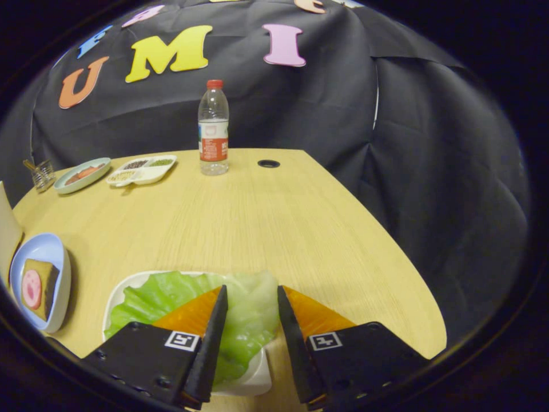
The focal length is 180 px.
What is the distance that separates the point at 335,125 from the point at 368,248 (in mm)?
681

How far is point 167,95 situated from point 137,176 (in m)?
0.449

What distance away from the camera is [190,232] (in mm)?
223

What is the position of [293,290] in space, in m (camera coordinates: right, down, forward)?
(0.017, 0.078, 0.134)

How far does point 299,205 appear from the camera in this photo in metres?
0.315

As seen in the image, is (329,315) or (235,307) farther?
(235,307)

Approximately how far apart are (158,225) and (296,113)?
690 mm

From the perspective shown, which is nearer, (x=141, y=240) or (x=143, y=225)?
(x=141, y=240)

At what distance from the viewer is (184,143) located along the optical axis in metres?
0.624

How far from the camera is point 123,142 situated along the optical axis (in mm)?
522

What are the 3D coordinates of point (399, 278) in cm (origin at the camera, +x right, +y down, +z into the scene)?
(16.3, 10.3, 17.6)

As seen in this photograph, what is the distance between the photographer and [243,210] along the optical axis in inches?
11.10

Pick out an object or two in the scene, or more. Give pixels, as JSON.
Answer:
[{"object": "leafy greens", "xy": [174, 294]}, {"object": "plate", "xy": [55, 254]}, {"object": "bread", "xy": [39, 288]}]

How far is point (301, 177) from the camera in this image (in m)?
0.424

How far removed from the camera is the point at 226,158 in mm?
394

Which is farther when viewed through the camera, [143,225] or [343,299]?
[143,225]

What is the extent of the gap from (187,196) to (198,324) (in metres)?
0.272

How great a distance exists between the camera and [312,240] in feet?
0.776
